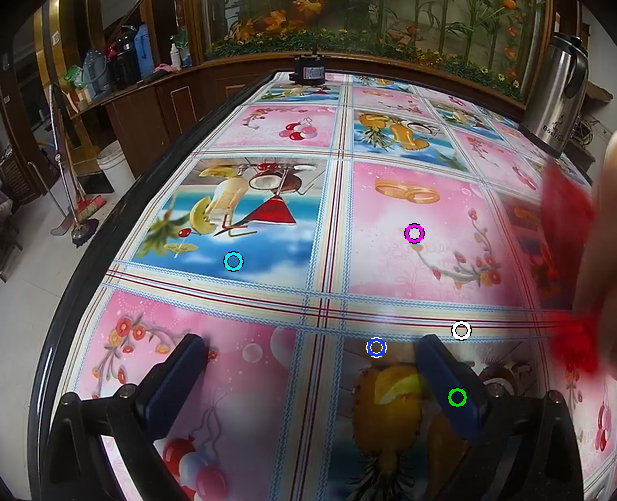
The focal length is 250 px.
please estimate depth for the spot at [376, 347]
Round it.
0.11 m.

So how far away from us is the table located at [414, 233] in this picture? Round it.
0.16 m.

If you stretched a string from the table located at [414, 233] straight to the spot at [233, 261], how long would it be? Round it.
0.12 m.

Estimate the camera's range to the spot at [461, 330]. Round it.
0.11 m.

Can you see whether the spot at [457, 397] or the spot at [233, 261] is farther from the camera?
The spot at [233, 261].

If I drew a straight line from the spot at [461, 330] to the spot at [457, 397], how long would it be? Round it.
0.06 m.

